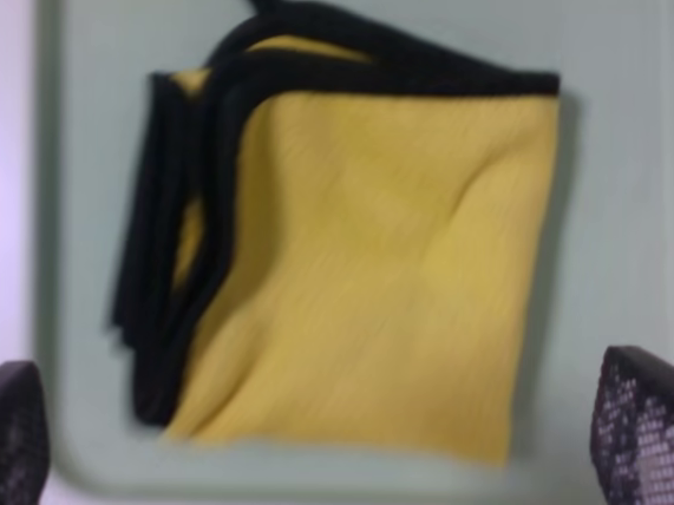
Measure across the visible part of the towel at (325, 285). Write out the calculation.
Actual size ≈ 16.1 cm
Edge pixels: (301, 440), (368, 21)
Apparent size = √((368 − 301)² + (440 − 21)²) = 424 px
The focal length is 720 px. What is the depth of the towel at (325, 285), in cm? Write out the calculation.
Depth = focal length × actual size / apparent size = 720 × 16.1 / 424 = 27.3 cm
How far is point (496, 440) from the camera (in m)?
0.267
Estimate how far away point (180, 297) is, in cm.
26.0
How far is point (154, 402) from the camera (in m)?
0.258
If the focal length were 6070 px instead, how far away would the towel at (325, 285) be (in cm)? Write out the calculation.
Depth = focal length × actual size / apparent size = 6070 × 16.1 / 424 = 230.5 cm
